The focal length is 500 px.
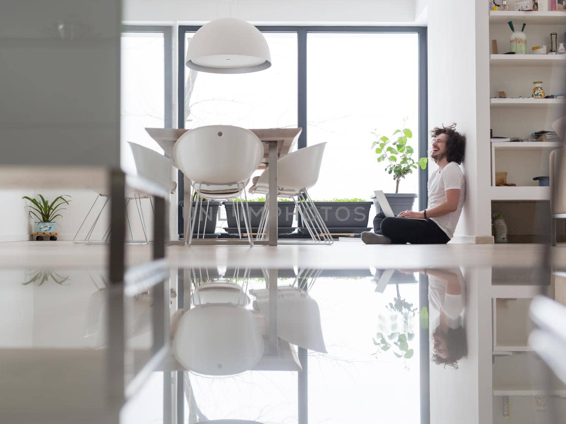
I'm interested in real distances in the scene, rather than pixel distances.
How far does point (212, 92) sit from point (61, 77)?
4588mm

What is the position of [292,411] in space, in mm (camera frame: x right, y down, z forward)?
(4, 85, 215)

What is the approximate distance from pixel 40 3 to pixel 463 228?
3.56m

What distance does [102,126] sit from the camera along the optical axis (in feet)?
3.65

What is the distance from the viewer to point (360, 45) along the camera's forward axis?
5805 millimetres

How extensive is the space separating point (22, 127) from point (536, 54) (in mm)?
4053

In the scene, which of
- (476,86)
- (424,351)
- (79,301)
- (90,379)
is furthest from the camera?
(476,86)

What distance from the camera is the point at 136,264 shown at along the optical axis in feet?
4.81

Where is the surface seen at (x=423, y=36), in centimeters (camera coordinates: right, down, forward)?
(158, -198, 569)

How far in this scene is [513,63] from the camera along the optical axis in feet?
13.6

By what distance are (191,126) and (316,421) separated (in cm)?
569

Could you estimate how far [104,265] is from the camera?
1.48 m

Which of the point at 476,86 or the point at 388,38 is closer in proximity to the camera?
the point at 476,86

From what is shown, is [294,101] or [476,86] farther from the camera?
[294,101]

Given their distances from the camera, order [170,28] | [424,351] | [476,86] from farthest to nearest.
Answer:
[170,28]
[476,86]
[424,351]

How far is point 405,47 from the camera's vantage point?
18.9 ft

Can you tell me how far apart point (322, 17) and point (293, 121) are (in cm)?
117

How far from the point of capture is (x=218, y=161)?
2804 millimetres

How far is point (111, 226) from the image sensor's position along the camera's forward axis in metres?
0.91

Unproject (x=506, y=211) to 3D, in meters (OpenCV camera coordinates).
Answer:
(1.88, -0.01, 4.27)

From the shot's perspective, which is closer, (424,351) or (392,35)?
(424,351)

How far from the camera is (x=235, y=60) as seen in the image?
334 centimetres

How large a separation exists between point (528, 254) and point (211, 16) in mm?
4478
